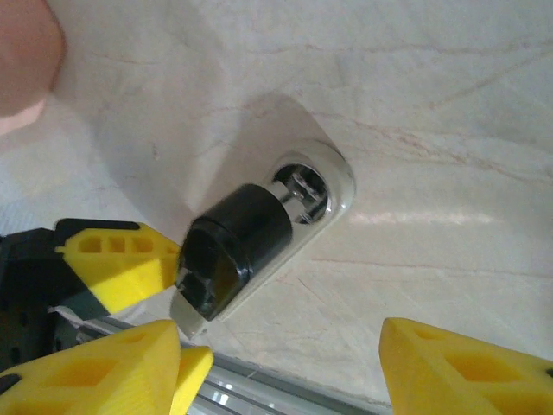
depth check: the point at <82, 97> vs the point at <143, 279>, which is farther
point at <82, 97>
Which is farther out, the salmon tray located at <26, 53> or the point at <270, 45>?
salmon tray located at <26, 53>
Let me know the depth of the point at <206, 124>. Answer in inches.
6.6
